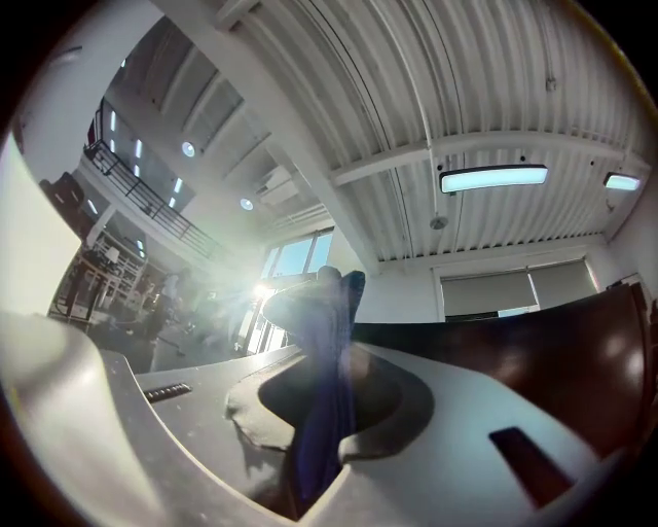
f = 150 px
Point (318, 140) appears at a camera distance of 134 cm.
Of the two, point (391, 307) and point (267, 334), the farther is point (267, 334).
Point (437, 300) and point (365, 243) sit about 152 cm from each other.
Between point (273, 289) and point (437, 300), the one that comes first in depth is point (437, 300).
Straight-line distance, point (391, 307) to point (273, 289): 394 cm.
